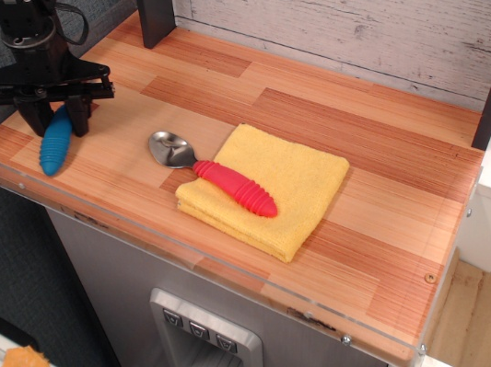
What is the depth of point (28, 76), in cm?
44.5
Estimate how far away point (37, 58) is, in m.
0.43
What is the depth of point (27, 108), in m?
0.47
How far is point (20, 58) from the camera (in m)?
0.43
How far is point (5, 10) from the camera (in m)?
0.40
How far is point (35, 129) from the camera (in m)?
0.49
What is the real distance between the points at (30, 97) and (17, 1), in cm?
9.8
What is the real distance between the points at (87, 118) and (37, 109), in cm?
4.1
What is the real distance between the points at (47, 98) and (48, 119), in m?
0.04
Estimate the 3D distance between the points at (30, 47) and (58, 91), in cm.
6.3
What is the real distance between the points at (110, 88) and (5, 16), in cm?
10.1
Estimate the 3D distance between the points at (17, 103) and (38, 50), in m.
0.06
